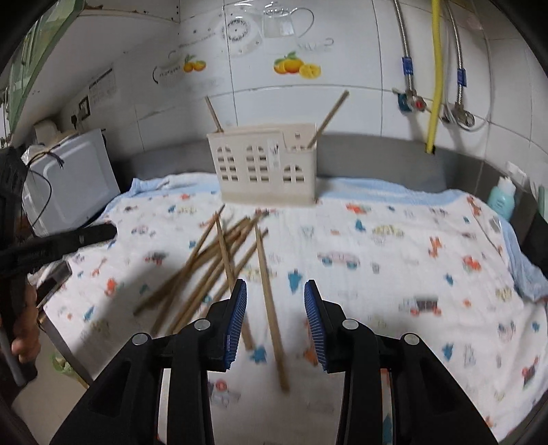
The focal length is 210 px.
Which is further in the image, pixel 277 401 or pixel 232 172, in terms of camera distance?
pixel 232 172

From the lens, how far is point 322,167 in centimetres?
44.7

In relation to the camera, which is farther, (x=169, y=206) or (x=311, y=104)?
(x=169, y=206)

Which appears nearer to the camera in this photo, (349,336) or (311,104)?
(349,336)

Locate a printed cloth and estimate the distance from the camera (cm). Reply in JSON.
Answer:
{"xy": [394, 240], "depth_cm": 27.9}

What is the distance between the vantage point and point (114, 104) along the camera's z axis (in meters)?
0.44

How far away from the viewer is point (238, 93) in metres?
0.40

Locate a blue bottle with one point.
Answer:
(502, 199)

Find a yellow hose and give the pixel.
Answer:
(438, 68)

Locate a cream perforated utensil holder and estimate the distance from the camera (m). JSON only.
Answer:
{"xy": [267, 164], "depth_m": 0.344}

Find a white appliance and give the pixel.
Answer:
(69, 181)

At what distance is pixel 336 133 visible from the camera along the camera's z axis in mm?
402

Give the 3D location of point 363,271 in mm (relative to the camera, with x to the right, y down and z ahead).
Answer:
(111, 47, 242)

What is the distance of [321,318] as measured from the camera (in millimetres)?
84

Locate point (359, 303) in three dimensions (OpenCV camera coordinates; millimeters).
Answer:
(93, 76, 206)

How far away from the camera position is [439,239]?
0.868 ft

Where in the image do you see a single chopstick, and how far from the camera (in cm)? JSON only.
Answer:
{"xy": [271, 308], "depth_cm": 21.3}

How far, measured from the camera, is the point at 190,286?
9.76 inches

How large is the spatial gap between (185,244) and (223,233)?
0.210 feet

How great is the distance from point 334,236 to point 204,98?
0.43 m

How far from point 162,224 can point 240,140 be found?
0.725 feet

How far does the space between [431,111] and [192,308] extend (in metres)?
0.58

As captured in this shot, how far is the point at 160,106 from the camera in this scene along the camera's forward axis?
438 mm
